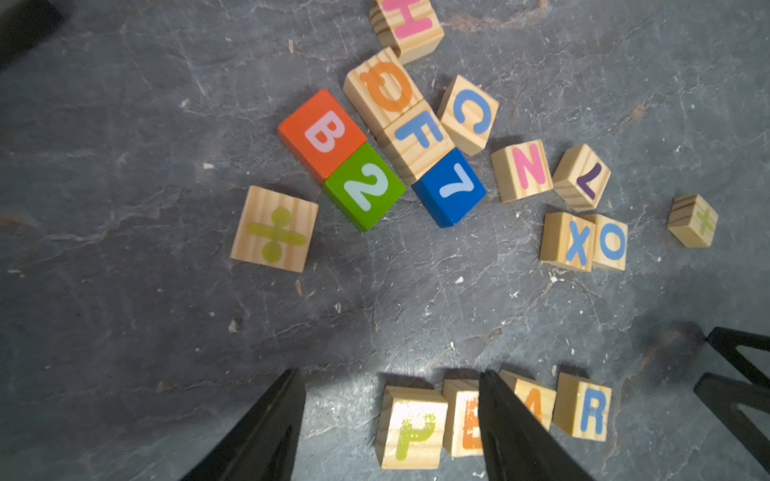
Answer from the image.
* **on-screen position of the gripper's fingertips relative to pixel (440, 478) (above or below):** above
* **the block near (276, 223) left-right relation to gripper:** left
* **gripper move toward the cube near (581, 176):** right: 12.5 cm, up: 4.1 cm and forward: 10.9 cm
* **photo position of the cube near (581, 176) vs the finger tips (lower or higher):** higher
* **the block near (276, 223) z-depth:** 11.7 cm
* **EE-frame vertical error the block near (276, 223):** up: 3.9 cm
